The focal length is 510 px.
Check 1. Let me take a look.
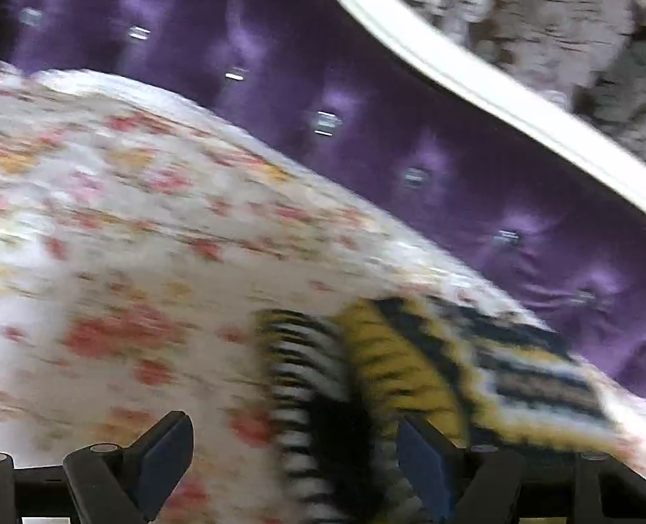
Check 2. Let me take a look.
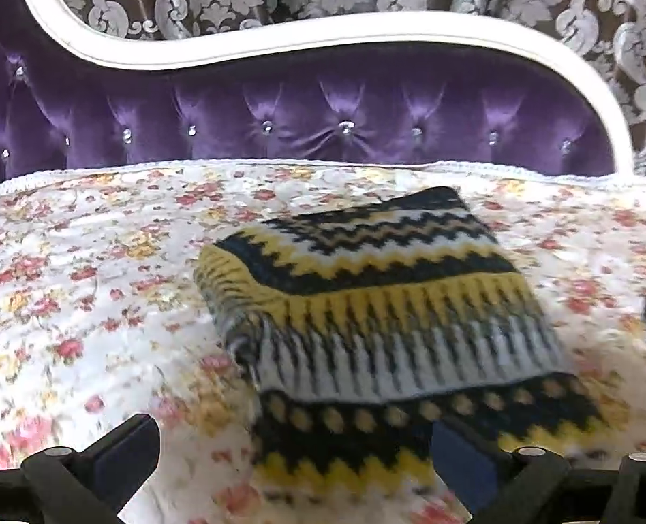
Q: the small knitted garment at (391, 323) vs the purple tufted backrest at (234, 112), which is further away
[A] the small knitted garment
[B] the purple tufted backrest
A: [B]
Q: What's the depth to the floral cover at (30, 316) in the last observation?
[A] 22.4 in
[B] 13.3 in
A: [B]
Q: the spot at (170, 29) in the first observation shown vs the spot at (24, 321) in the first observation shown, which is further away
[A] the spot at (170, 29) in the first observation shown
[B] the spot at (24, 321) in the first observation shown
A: [A]
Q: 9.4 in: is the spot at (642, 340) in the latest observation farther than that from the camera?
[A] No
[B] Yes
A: [B]
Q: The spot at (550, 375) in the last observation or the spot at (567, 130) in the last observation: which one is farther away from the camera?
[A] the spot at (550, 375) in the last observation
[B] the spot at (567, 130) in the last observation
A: [B]
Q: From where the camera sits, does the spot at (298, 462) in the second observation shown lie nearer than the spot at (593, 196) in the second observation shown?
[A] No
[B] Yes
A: [B]
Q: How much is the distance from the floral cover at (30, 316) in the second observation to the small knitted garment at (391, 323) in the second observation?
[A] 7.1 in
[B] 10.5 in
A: [B]
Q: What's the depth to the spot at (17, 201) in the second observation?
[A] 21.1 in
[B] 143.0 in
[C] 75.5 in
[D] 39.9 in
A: [A]
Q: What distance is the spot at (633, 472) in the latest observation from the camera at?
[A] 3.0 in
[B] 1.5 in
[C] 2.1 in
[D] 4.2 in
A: [A]
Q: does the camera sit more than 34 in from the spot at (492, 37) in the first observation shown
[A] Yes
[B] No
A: [B]
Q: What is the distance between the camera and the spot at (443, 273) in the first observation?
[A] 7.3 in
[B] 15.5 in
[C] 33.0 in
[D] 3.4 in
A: [B]
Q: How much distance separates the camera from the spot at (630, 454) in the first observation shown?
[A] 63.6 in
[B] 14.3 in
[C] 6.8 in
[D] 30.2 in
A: [B]
